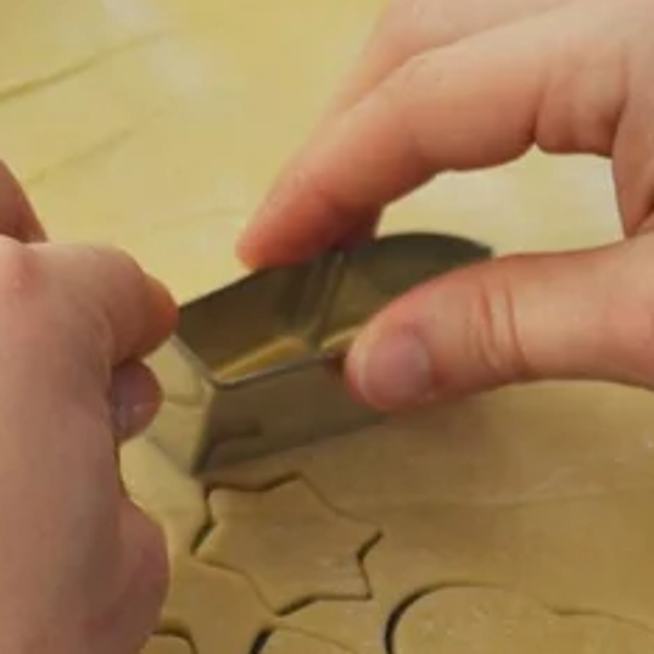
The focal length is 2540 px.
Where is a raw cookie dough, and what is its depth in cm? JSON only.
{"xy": [398, 504], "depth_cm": 50.7}
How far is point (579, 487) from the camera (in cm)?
51.5
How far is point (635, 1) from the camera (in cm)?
46.8
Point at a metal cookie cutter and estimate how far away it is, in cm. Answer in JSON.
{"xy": [283, 350], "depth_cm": 52.6}
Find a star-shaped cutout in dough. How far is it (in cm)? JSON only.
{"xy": [289, 543], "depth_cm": 49.6}
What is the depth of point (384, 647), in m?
0.483
